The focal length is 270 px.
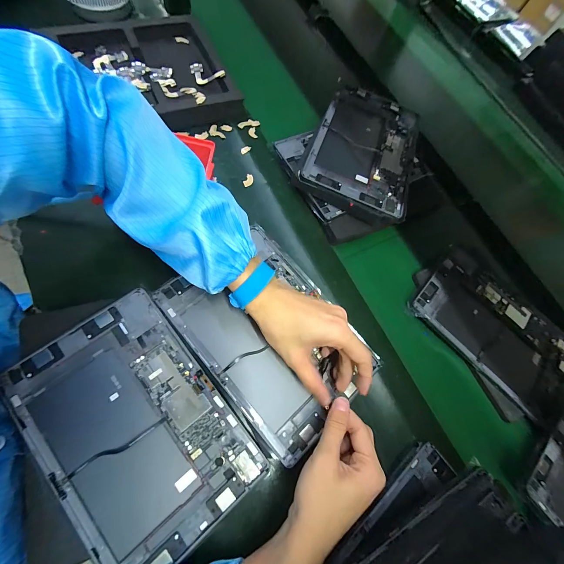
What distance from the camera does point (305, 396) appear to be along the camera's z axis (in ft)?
1.063

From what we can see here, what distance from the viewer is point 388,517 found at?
302 mm

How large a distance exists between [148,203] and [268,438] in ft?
0.906

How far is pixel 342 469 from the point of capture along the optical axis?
0.854ft

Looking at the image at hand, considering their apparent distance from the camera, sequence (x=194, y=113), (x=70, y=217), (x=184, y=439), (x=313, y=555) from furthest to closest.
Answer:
(x=194, y=113)
(x=70, y=217)
(x=184, y=439)
(x=313, y=555)

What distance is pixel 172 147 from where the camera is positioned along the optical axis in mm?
267

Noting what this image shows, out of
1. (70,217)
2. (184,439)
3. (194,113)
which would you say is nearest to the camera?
(184,439)

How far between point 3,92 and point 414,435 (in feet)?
1.681

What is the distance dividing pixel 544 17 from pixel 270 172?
7.954ft

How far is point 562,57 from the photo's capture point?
0.595 meters

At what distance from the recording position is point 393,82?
955 millimetres

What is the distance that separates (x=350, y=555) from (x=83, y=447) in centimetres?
29.3

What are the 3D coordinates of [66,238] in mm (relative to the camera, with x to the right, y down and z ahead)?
(-301, -61, 373)

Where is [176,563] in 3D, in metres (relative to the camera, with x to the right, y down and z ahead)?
(-0.099, 0.263, 0.250)

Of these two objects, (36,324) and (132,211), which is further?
(36,324)

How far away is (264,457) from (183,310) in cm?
19.2

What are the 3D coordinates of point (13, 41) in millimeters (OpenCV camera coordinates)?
(-191, -171, 190)

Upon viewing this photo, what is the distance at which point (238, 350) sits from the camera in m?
0.328

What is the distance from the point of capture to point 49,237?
1.194 ft

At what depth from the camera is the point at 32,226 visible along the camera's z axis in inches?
14.22

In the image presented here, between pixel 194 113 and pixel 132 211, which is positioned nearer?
pixel 132 211

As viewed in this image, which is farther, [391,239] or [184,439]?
[391,239]

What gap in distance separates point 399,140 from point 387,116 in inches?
2.23
